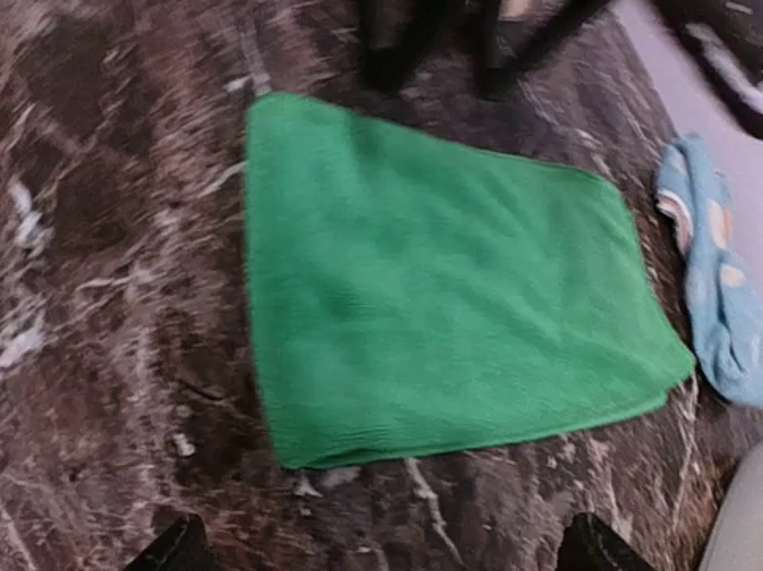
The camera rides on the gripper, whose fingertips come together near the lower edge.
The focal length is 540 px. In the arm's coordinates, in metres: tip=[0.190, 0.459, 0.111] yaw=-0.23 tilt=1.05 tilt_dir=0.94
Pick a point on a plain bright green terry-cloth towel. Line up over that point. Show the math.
Plain bright green terry-cloth towel: pixel (451, 298)
Spot straight below the gripper: (229, 534)
Offset right in the picture ~ 0.086 m
Offset up in the picture ~ 0.103 m
Picture right, in the arm's axes = (cos(yaw), sin(yaw)) = (cos(-0.23), sin(-0.23)) = (0.974, -0.228)
Picture up, in the arm's axes = (-sin(yaw), cos(yaw)) = (0.228, 0.974)
Move = offset right * picture right + offset up * picture up = 0.086 * (0.974, -0.228) + 0.103 * (0.228, 0.974) = (0.107, 0.081) m
New position = tip + move = (0.190, 0.459) + (0.107, 0.081) = (0.297, 0.540) m
Distance to move = sqrt(0.107**2 + 0.081**2) = 0.134 m
Lined up before the move (within 0.02 m)? 0.134 >= 0.02, so no
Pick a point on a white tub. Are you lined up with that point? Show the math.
White tub: pixel (743, 570)
Spot straight below the gripper: (229, 534)
Offset right in the picture ~ 0.290 m
Offset up in the picture ~ -0.046 m
Picture right, in the arm's axes = (cos(yaw), sin(yaw)) = (cos(-0.23), sin(-0.23)) = (0.974, -0.228)
Picture up, in the arm's axes = (-sin(yaw), cos(yaw)) = (0.228, 0.974)
Move = offset right * picture right + offset up * picture up = 0.290 * (0.974, -0.228) + (-0.046) * (0.228, 0.974) = (0.272, -0.111) m
New position = tip + move = (0.190, 0.459) + (0.272, -0.111) = (0.462, 0.348) m
Distance to move = sqrt(0.272**2 + (-0.111)**2) = 0.294 m
Lined up (within 0.02 m)? 0.294 >= 0.02, so no
